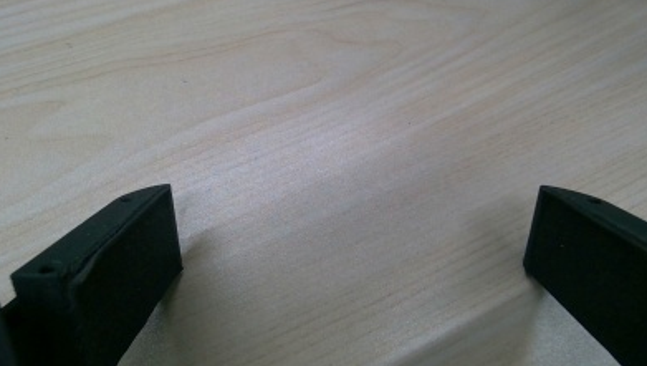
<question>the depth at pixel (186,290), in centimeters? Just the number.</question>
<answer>6.0</answer>
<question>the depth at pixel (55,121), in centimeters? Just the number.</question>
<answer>8.1</answer>
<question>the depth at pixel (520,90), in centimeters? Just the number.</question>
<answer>8.8</answer>
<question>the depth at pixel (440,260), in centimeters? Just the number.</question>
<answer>6.8</answer>
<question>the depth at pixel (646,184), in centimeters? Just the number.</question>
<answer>7.7</answer>
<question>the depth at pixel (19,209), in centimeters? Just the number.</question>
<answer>7.1</answer>
